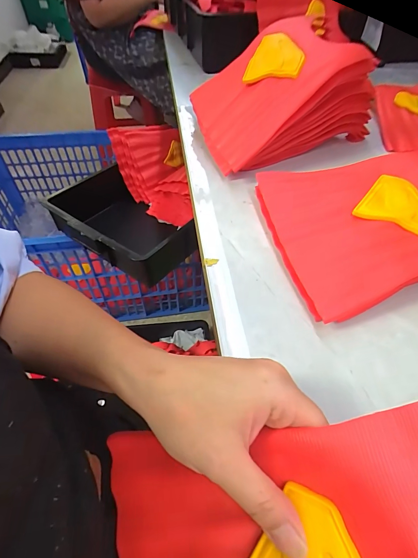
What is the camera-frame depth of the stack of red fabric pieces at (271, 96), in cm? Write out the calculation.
Edge pixels: (192, 110), (376, 60)
Real span parallel to the image plane ~ 26.3 cm
Span in the image = sqrt((376 - 192)**2 + (110 - 60)**2) = 191 px
Focal length ~ 310 px
Distance from the camera = focal length * real span / span in the image = 310 * 26.3 / 191 = 42.7 cm
